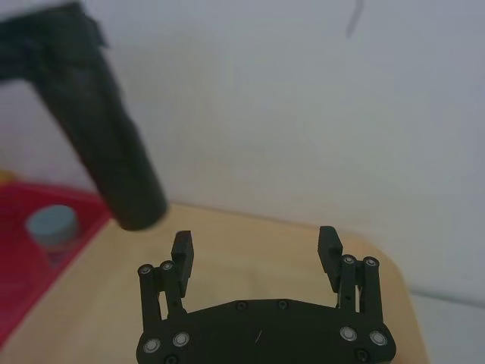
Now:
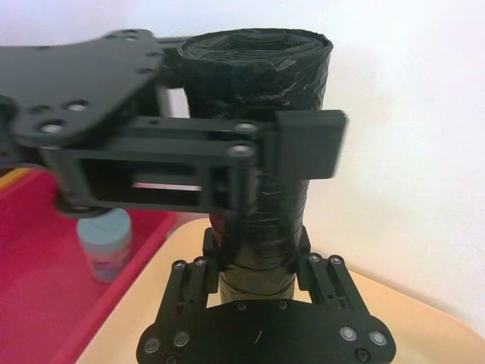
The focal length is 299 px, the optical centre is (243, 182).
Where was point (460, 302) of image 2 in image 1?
[357, 225]
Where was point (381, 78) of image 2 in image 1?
[226, 54]
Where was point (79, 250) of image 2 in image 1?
[38, 255]
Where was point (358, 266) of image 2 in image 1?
[274, 216]
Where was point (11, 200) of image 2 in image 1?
out of view
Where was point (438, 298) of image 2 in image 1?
[341, 227]
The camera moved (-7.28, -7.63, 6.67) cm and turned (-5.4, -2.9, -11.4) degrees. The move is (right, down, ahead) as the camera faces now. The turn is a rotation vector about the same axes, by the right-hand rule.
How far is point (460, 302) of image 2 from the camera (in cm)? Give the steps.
Same point in image 1: (357, 225)
Lens distortion: small
With the camera's turn undone = (357, 225) rotated by (5.4, 2.9, 11.4) degrees = (365, 221)
Shift in x = 365 - 460 = -95 px
Pixels from centre = 365 - 243 = 122 px
Depth = (focal length * move right - pixels from centre * move ahead) / shift = (299 * (-7.28) - 122 * 6.67) / (-95) = (-2176.72 - 813.74) / (-95) = -2990.46 / (-95) = 31.5 cm
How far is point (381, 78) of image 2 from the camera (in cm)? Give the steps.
Same point in image 1: (226, 54)
Lens distortion: small
With the camera's turn undone = (226, 54) rotated by (5.4, 2.9, 11.4) degrees = (270, 20)
Shift in x = 270 - 381 = -111 px
Pixels from centre = 270 - 243 = 27 px
Depth = (focal length * move right - pixels from centre * move ahead) / shift = (299 * (-7.28) - 27 * 6.67) / (-111) = (-2176.72 - 180.09) / (-111) = -2356.81 / (-111) = 21.2 cm
